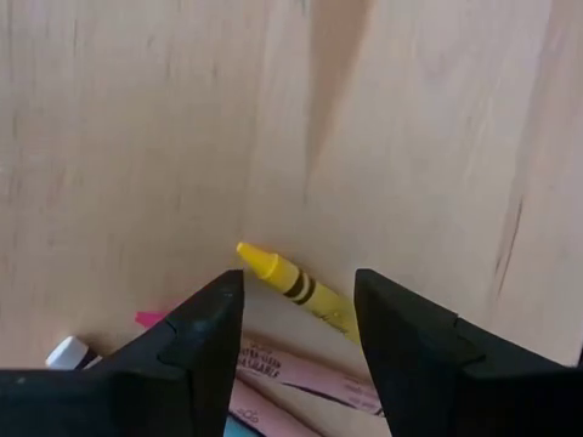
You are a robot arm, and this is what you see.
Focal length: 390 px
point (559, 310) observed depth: 0.16 meters
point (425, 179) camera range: 0.13 meters
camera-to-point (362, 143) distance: 0.12 meters
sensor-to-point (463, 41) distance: 0.12 meters
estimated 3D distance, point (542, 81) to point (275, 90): 0.09 meters
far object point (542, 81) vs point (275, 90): Point (542, 81)
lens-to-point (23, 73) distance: 0.09 meters
